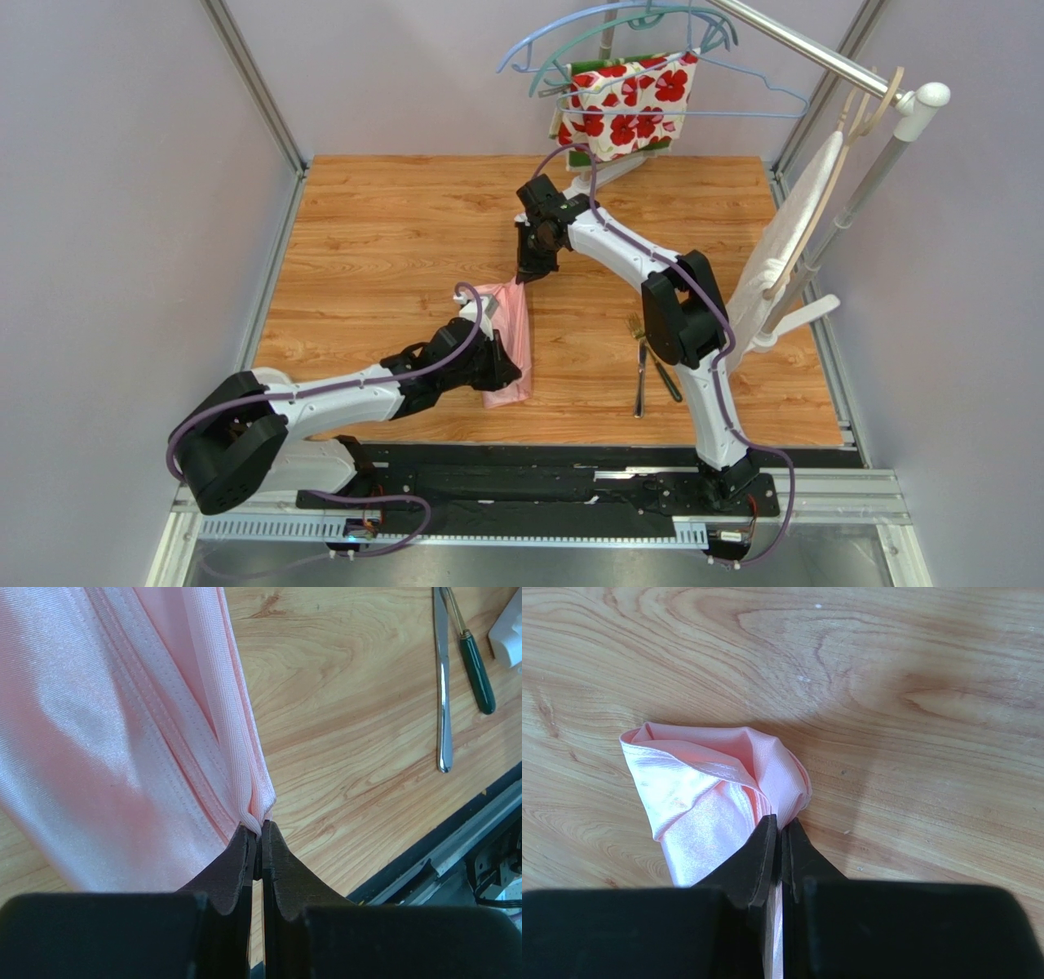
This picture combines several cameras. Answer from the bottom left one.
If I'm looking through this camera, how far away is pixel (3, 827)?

Approx. 0.143 m.

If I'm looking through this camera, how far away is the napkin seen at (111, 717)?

Approx. 0.158 m.

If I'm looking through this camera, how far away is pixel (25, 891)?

Approx. 0.150 m.

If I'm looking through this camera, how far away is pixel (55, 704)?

Approx. 0.147 m.

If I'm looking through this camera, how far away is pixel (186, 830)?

Approx. 0.181 m.

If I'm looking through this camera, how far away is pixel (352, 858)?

Approx. 0.262 m.

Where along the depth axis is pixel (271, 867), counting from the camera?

Approx. 0.095 m.

